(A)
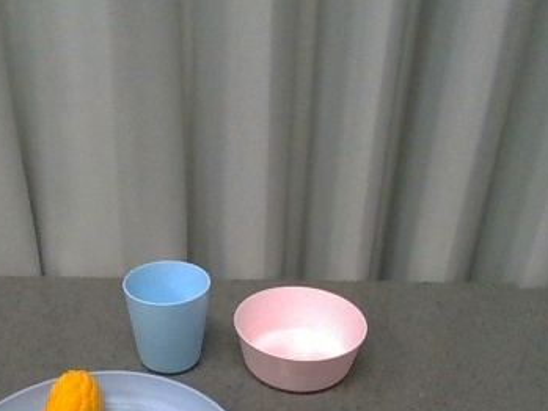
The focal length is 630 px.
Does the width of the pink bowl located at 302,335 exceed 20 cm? no
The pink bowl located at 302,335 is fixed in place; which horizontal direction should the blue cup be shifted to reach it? right
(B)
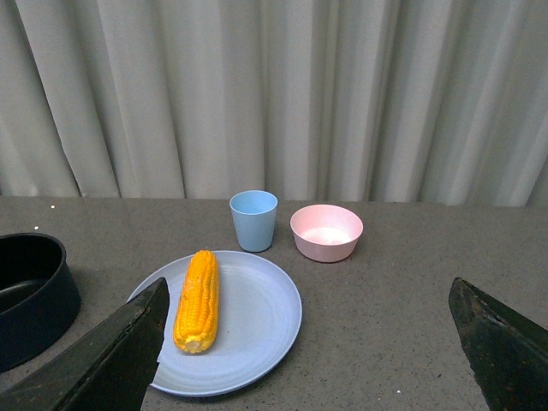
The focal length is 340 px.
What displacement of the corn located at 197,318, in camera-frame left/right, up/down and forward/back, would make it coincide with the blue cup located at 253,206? right: 5.1 cm; up: 13.0 cm; forward: 20.4 cm
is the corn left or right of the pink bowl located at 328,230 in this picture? left
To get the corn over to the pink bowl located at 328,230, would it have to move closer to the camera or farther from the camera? farther
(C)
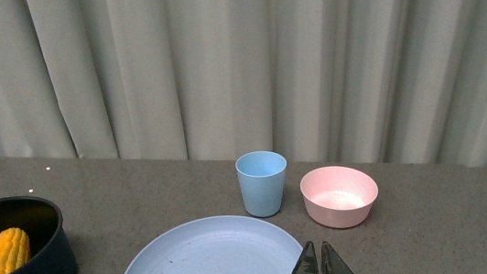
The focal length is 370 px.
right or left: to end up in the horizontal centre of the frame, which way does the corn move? right
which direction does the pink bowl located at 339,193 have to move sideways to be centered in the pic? left
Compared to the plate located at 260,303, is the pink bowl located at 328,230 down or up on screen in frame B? up
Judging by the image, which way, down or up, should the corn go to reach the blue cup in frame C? up
